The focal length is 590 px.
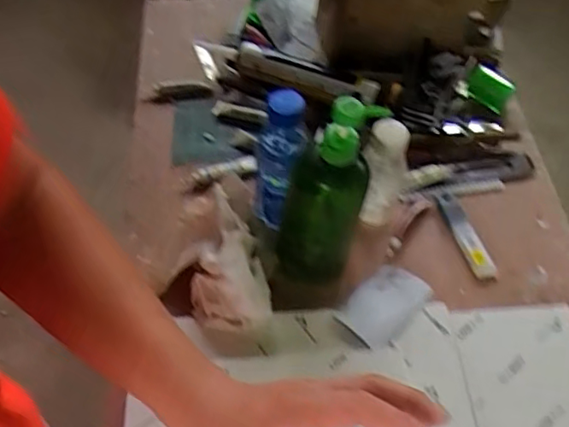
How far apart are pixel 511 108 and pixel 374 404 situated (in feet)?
2.293

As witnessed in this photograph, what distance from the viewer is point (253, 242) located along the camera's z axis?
2.313ft

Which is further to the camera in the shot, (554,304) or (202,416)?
(554,304)

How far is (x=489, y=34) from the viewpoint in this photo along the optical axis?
41.05 inches

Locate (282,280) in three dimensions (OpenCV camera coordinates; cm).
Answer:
(-0.3, 8.3, 73.4)

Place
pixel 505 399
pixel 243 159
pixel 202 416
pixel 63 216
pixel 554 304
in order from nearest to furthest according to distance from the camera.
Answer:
1. pixel 202 416
2. pixel 63 216
3. pixel 505 399
4. pixel 554 304
5. pixel 243 159

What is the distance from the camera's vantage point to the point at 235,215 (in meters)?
0.705

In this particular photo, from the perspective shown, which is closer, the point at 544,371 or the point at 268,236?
the point at 544,371

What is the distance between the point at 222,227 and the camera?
2.305ft

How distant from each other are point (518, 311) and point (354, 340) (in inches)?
8.24

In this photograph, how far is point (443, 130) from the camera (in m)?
0.884

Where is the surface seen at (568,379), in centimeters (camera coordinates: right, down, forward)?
(32.0, 18.7, 66.5)

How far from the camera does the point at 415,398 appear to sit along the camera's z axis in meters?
0.395

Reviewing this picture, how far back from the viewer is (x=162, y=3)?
1115mm

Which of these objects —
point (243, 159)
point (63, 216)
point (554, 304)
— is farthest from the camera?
point (243, 159)

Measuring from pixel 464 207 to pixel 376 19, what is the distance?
37.5 cm

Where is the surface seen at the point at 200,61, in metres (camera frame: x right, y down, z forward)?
(-0.147, -0.266, 1.027)

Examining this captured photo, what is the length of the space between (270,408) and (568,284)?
540mm

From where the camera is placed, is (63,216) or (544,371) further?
(544,371)

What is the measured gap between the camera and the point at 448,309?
0.717 metres

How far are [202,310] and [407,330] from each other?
0.796 ft

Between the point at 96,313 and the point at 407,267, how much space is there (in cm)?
43.9

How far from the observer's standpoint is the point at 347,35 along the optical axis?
1.000 metres
